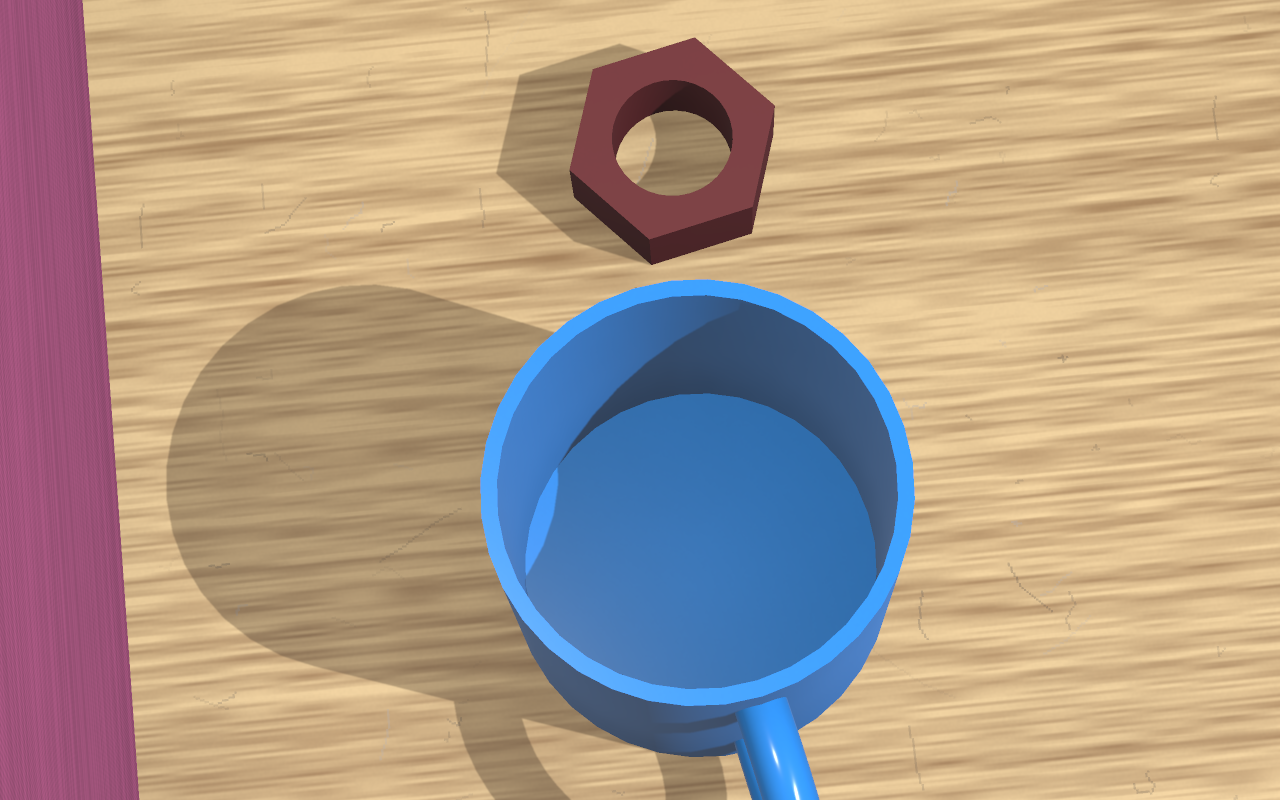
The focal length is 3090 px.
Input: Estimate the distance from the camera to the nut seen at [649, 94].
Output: 25.4 inches, roughly.
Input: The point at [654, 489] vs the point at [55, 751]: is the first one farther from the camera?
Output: yes
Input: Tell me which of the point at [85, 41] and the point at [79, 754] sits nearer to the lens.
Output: The point at [79, 754] sits closer.
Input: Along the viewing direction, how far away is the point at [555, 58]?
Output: 26.1 inches, roughly.
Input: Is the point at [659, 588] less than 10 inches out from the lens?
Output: no
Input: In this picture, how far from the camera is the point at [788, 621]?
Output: Roughly 24.8 inches.
